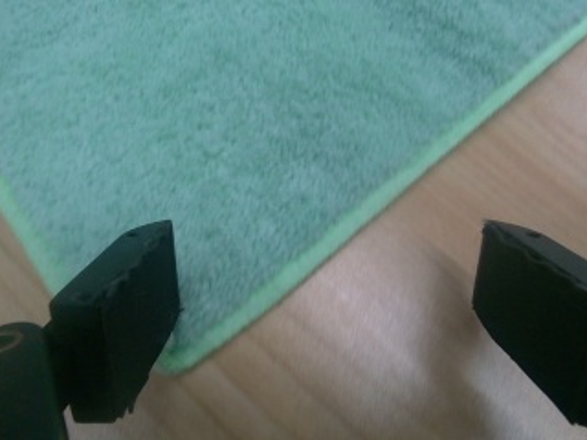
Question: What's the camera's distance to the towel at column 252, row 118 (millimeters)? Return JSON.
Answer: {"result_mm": 131}

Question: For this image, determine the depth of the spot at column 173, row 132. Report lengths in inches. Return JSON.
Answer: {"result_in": 5.1}

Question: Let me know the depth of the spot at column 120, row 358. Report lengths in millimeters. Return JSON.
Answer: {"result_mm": 66}

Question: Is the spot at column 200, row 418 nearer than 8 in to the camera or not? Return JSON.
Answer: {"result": true}

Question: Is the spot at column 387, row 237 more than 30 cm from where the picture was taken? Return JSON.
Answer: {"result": false}

